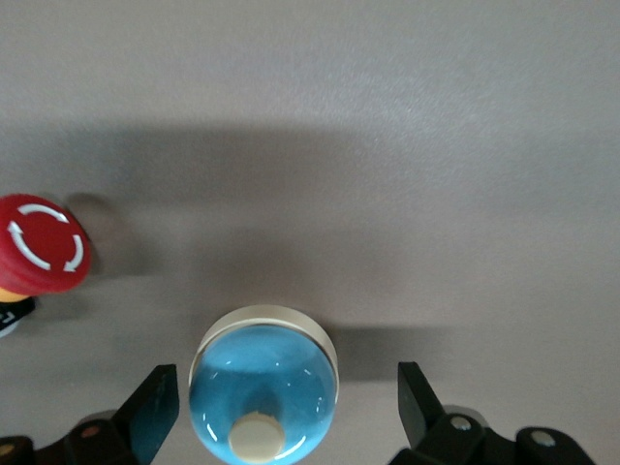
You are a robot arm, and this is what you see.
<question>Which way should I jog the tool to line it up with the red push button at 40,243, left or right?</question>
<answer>left</answer>
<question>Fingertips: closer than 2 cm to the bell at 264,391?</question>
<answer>no</answer>
